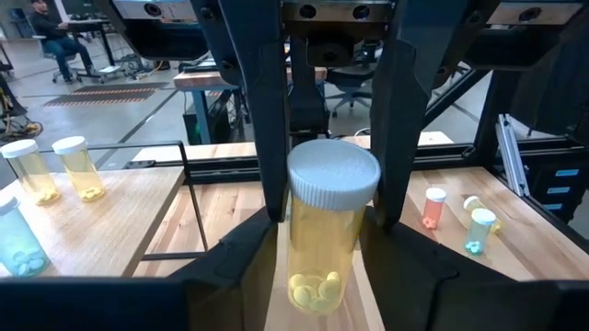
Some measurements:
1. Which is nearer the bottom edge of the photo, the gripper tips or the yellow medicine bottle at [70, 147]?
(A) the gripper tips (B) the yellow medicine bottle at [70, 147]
A
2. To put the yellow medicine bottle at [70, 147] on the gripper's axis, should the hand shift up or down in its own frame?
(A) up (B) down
B
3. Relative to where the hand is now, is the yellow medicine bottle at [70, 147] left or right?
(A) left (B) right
A
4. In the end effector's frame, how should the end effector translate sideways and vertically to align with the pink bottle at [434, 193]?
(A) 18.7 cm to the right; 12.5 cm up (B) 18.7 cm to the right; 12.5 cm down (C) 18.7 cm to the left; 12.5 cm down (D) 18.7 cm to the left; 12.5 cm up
B
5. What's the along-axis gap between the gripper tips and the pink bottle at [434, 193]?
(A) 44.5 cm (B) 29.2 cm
B
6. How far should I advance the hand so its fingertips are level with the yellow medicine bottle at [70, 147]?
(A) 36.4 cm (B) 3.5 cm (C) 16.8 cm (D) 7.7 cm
C
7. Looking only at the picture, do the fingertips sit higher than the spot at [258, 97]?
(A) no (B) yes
A
